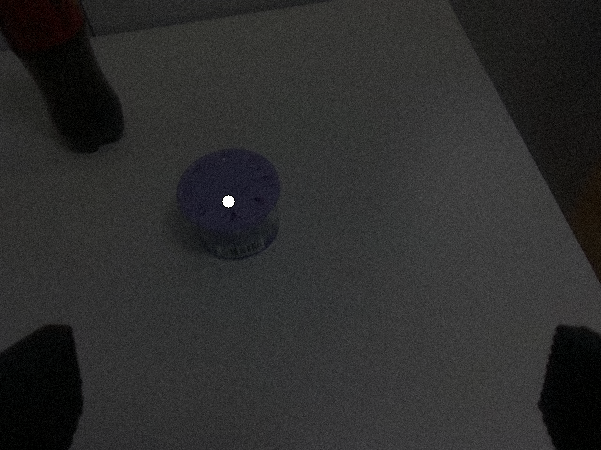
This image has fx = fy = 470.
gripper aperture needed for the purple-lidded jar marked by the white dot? 8.2 centimeters
